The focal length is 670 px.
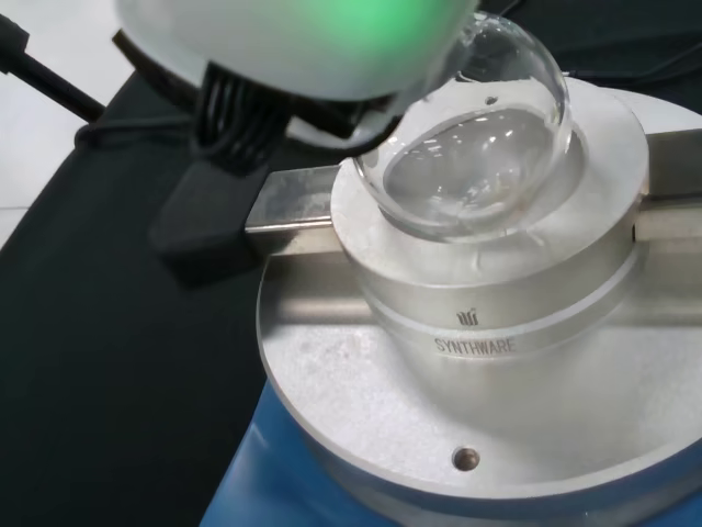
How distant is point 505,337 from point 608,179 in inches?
1.65

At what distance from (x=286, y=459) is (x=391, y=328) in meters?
0.059

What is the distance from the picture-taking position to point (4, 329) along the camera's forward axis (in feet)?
1.272

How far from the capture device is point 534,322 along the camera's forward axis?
0.151 m

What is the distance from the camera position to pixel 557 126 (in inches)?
5.81

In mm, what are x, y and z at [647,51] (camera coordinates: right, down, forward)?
(165, -120, 381)

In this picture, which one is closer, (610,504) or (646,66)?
(610,504)

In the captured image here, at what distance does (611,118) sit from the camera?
162 mm

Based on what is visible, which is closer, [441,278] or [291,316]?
[441,278]

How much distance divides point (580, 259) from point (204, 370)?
221mm

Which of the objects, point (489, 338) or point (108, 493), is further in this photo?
point (108, 493)

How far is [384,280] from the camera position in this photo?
6.06 inches

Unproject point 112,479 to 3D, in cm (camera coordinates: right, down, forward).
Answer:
(-10.5, 9.4, 29.5)

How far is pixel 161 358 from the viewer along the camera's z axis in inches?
13.18

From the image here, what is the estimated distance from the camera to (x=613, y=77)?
37.3 centimetres

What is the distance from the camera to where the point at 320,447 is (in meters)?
0.163

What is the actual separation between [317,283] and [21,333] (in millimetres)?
260

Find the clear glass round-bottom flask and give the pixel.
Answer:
[472, 144]
